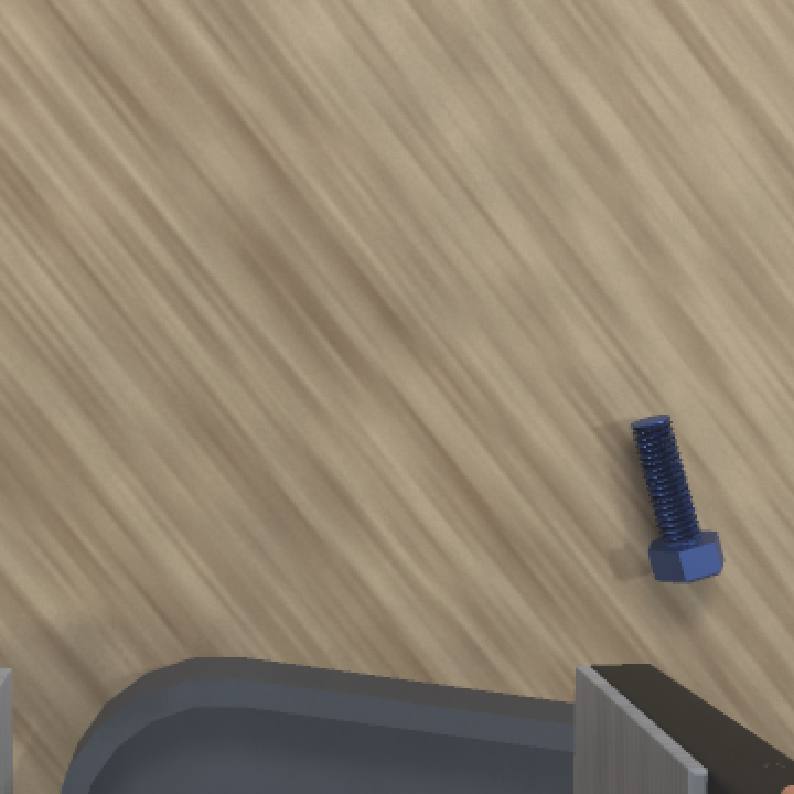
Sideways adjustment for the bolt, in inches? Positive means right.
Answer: 3.9
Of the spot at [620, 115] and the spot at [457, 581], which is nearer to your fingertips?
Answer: spot at [457, 581]
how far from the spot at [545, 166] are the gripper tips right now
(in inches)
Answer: 6.6
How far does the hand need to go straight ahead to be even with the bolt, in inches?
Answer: 3.9
